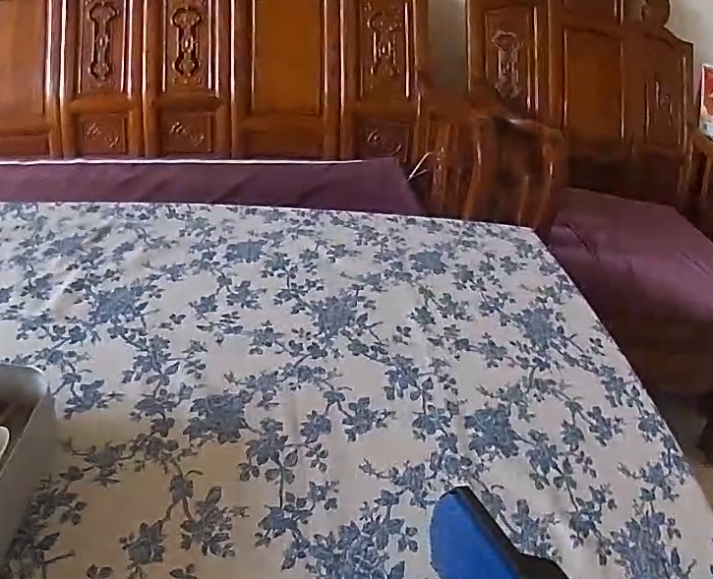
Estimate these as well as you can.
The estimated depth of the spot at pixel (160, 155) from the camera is 1.465 m.
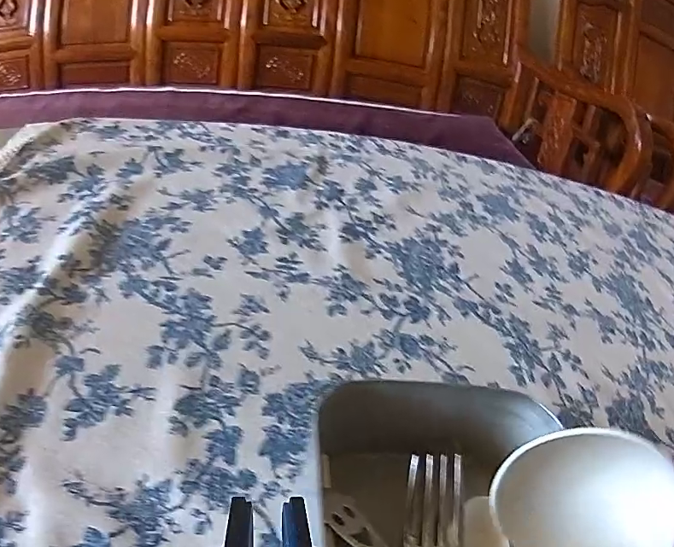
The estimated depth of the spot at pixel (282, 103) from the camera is 1.132 m.
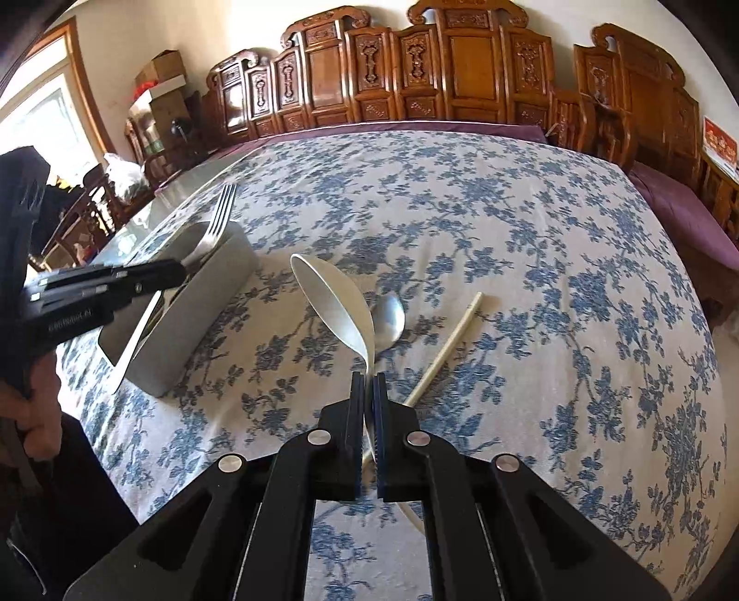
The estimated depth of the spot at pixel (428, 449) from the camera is 0.075 m.
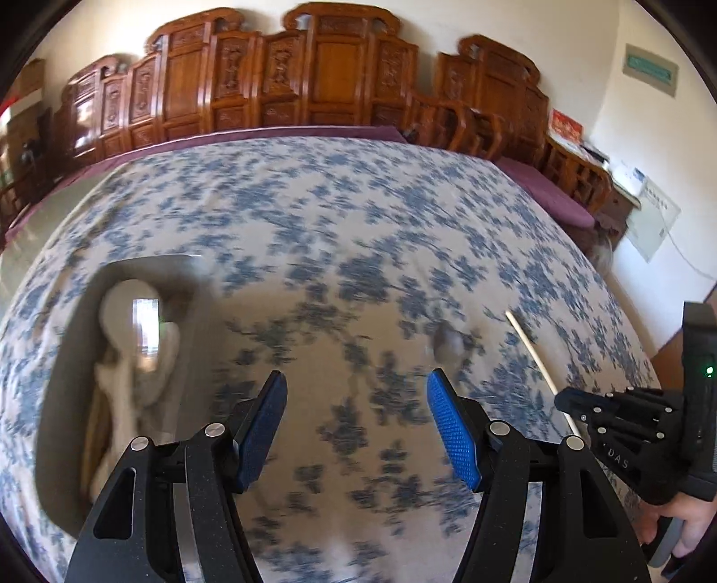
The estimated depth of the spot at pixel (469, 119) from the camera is 0.594 m.
